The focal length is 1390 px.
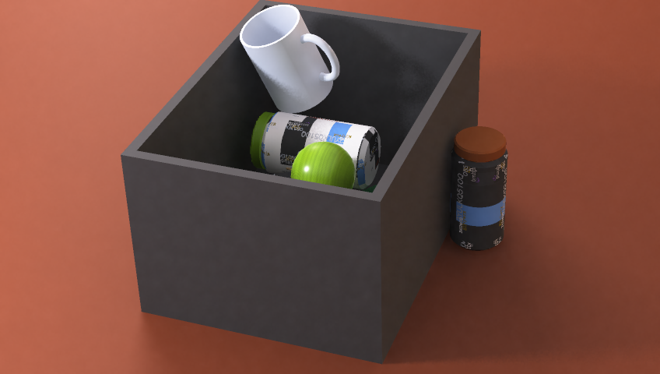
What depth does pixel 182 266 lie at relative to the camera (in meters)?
1.584

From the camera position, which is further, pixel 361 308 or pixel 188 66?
pixel 188 66

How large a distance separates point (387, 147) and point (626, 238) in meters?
0.345

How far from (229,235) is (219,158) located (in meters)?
0.247

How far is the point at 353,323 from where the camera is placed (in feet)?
5.048

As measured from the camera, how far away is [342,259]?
58.83 inches

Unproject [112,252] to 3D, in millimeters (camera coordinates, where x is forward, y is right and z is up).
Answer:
(1748, -273, -82)

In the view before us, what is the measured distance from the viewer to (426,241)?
1662 millimetres

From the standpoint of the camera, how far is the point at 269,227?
1506mm

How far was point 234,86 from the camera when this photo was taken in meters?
1.767

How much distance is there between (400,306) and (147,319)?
29.9 centimetres

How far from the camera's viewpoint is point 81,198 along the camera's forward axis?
6.073 feet

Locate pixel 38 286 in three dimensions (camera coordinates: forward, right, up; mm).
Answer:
(1694, -355, -121)

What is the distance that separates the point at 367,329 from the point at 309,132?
0.312 meters

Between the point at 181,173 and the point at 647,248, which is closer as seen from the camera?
the point at 181,173

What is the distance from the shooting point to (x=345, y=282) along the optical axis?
151.0cm

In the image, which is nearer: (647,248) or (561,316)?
(561,316)
